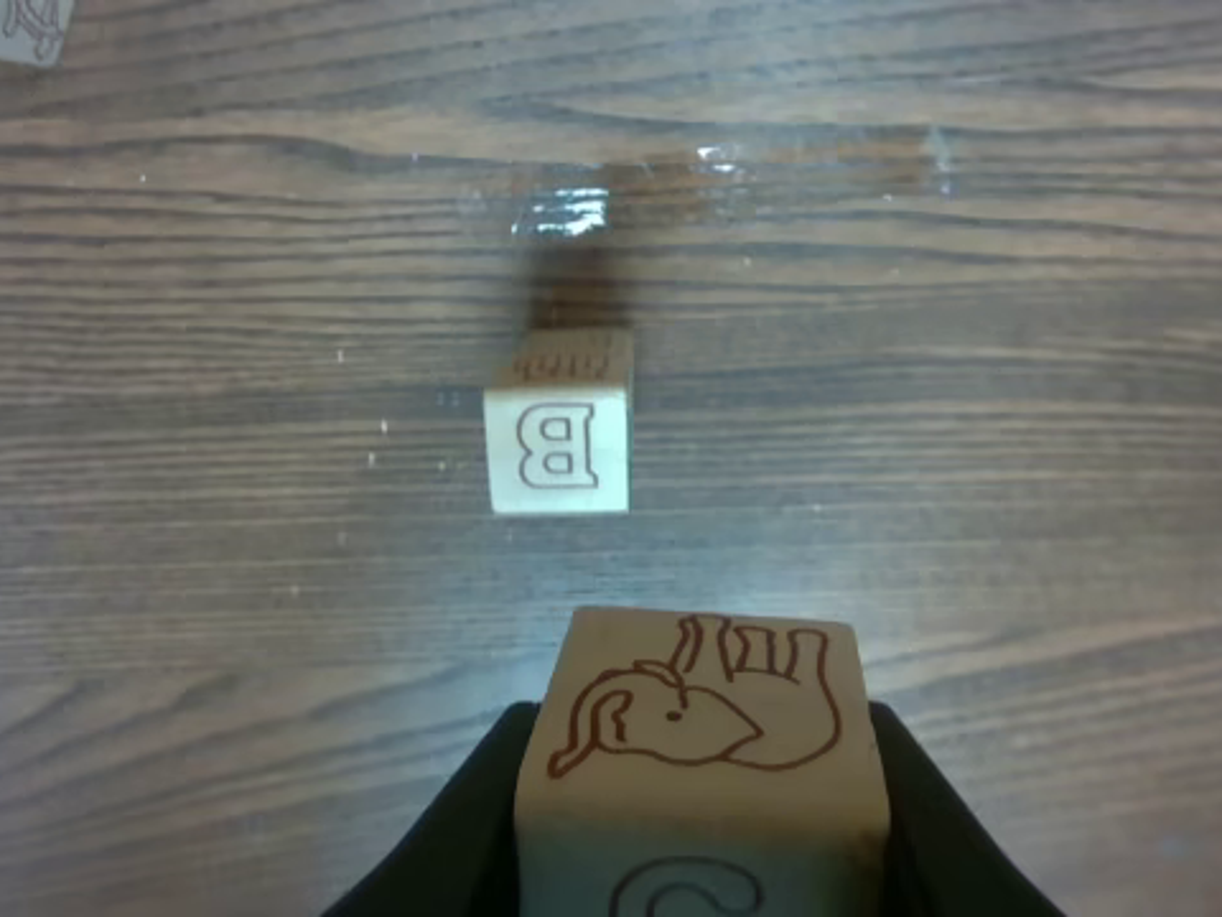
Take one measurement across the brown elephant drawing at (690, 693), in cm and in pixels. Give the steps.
Actual size ~ 2.4 cm
Opposite edges: (576, 698), (828, 689)
Apparent size = sqrt((828 - 576)**2 + (698 - 689)**2) = 252 px
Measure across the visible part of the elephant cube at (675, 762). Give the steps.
Actual size ~ 3.3 cm
Opposite edges: (523, 762), (879, 762)
Apparent size = 879 - 523 = 356 px
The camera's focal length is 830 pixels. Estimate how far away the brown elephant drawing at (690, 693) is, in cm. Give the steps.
Distance = focal length * actual size / apparent size = 830 * 2.4 / 252 = 7.9 cm
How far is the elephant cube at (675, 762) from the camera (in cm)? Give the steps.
Distance = focal length * actual size / apparent size = 830 * 3.3 / 356 = 7.7 cm
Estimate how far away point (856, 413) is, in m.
0.24
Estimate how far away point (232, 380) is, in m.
0.23
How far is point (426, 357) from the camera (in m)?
0.23
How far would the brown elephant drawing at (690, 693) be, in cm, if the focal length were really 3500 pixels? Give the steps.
Distance = focal length * actual size / apparent size = 3500 * 2.4 / 252 = 33.3 cm
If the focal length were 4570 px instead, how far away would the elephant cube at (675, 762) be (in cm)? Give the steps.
Distance = focal length * actual size / apparent size = 4570 * 3.3 / 356 = 42.4 cm
